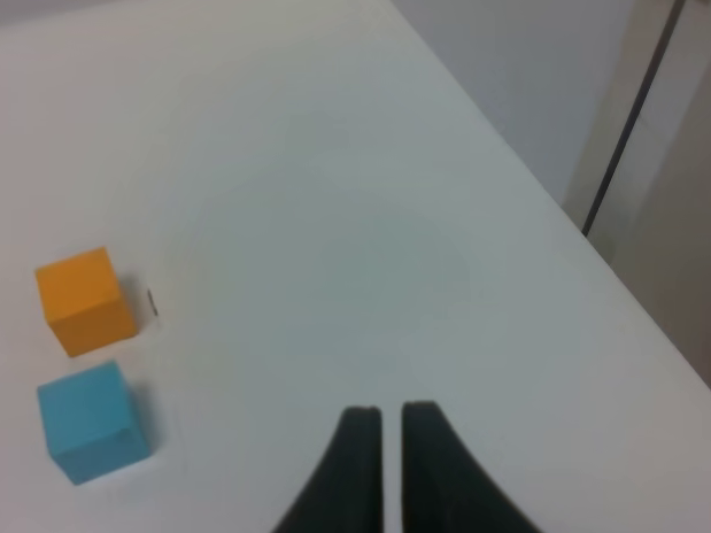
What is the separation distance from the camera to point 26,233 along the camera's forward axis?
0.470 meters

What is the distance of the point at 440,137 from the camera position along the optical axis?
1.710ft

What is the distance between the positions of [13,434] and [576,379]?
0.308m

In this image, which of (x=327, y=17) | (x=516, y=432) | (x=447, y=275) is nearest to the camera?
(x=516, y=432)

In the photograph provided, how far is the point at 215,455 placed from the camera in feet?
1.196

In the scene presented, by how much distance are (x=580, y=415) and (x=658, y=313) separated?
0.126m

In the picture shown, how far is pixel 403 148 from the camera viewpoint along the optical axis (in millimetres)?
515

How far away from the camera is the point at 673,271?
43.3 centimetres

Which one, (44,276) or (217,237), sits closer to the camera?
(44,276)

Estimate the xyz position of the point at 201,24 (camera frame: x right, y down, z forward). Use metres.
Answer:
(-0.138, -0.217, 0.628)

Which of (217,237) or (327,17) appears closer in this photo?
(217,237)

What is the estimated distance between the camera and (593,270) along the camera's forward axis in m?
0.436

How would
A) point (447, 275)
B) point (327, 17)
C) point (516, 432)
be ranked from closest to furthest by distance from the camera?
1. point (516, 432)
2. point (447, 275)
3. point (327, 17)

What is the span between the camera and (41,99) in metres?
0.564

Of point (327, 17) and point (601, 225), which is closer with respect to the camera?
point (601, 225)

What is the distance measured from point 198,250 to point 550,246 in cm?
23.0

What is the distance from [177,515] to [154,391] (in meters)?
0.074

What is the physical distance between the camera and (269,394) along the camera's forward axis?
0.386m

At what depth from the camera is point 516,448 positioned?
36.2cm

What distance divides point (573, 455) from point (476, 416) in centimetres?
5.2

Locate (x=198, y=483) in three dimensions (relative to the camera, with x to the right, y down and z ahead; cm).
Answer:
(-8.0, 11.1, 35.6)

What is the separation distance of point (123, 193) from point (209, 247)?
0.280ft

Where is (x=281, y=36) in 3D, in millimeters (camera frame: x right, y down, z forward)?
(-65, -203, 613)
